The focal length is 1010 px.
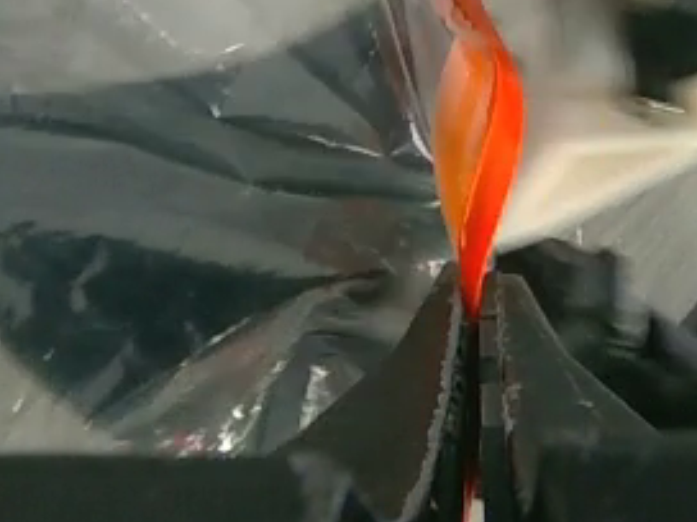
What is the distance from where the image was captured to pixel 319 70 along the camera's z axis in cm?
18.8

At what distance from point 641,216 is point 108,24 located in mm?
313

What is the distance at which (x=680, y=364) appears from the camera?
201mm

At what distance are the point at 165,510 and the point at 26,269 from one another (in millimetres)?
193

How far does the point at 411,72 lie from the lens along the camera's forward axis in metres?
0.174

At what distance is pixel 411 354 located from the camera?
4.24 inches

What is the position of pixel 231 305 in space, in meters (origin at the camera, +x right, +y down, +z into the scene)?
(-0.021, 0.008, 0.197)

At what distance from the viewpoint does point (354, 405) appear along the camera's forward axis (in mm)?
94

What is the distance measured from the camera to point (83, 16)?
0.909ft

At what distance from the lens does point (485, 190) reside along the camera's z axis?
5.46 inches

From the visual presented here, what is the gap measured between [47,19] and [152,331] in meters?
0.108

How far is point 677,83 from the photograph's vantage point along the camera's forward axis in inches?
5.54

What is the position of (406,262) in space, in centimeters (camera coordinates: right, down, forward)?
(1.0, 0.0, 16.7)

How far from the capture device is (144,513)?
0.035 m

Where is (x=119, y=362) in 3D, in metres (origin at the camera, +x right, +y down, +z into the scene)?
(-0.044, 0.019, 0.211)
